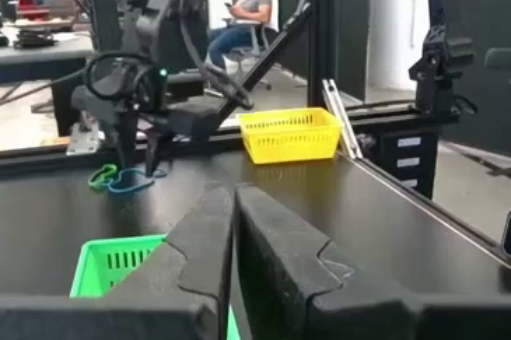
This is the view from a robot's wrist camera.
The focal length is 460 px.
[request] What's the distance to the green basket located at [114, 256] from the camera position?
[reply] around 15.9 inches
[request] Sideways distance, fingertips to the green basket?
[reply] 3.2 inches left
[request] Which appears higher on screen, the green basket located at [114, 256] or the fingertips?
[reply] the fingertips
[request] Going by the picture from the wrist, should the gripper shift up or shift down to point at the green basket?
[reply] down
